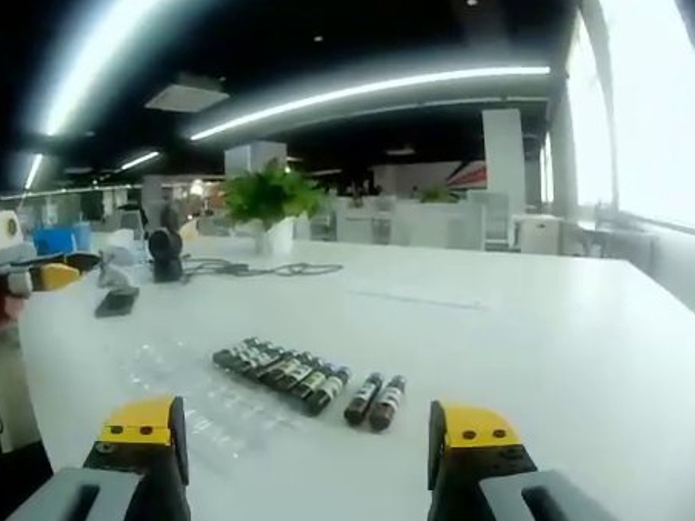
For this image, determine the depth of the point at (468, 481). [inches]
I'd estimate 2.5 inches.
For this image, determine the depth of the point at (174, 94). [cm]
Close to 321.7 centimeters.
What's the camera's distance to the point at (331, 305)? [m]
The depth is 0.587 meters.
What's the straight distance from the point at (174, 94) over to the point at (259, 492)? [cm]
My estimate is 428.2 centimeters.
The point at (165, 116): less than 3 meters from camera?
No
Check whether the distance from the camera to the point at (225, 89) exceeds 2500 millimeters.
Yes
